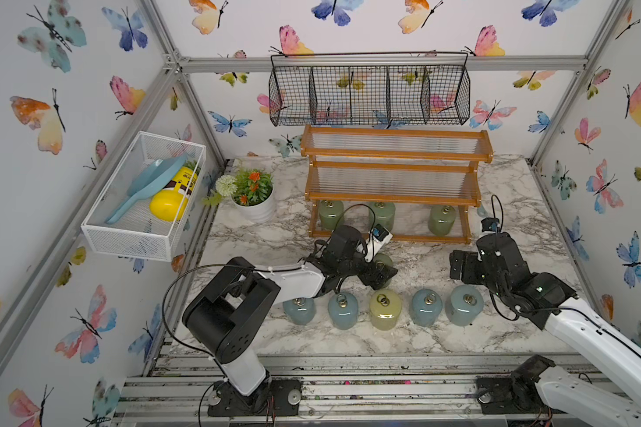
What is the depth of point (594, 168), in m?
0.953
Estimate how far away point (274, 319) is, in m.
0.872
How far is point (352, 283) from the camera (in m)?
0.937
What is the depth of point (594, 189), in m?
0.959
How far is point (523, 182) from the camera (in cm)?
117.8
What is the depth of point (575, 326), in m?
0.497
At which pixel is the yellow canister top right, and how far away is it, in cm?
(385, 306), 80.1 cm
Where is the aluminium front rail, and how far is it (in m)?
(389, 386), 0.774 m
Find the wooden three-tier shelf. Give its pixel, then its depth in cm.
(423, 185), 116.5 cm
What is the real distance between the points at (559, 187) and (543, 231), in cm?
19.8
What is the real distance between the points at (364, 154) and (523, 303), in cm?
49.2
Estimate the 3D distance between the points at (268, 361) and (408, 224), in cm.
55.1
